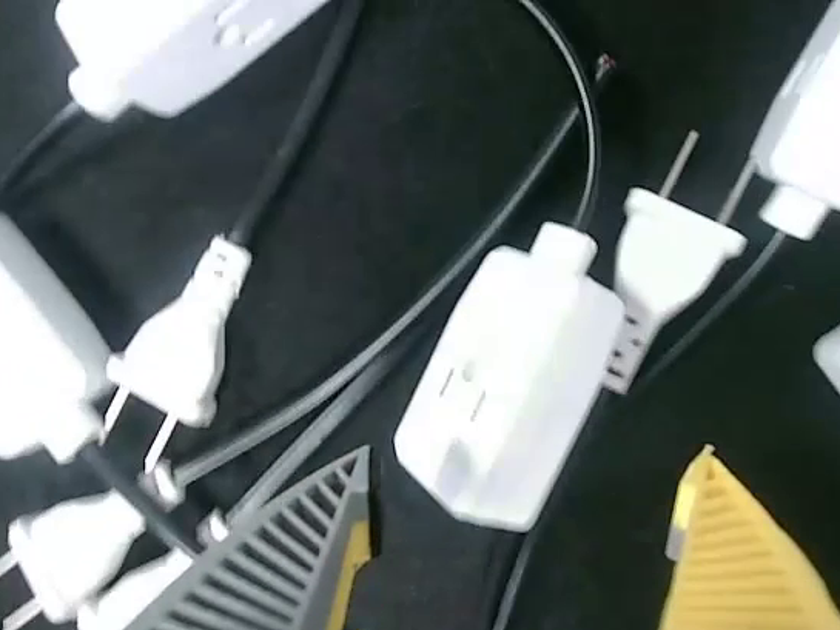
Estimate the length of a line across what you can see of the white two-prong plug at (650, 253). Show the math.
Actual size ≈ 2.0 cm
Endpoints: (622, 230), (700, 294)
Size in pixels = √((700 − 622)² + (294 − 230)²) = 101 px
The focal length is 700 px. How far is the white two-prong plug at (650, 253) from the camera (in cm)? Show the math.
Distance from the camera = focal length × actual size / size in pixels = 700 × 2.0 / 101 = 13.9 cm
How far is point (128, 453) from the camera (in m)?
0.165
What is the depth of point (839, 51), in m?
0.117
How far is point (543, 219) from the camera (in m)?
0.150
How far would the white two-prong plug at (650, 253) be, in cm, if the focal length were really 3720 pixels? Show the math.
Distance from the camera = focal length × actual size / size in pixels = 3720 × 2.0 / 101 = 73.7 cm
